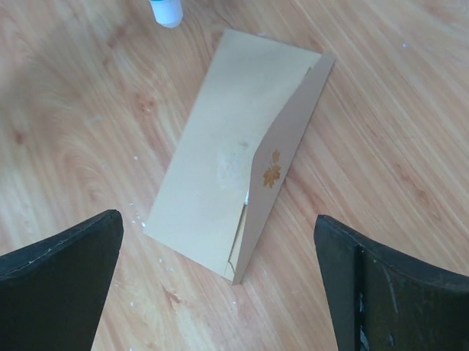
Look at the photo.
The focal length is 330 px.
need width of the tan envelope
11.1 cm
length the tan envelope please
22.2 cm
Compute the depth of the tan envelope in camera coordinates.
31.4 cm
Give me the range from the camera to the leaf emblem.
28.2 cm
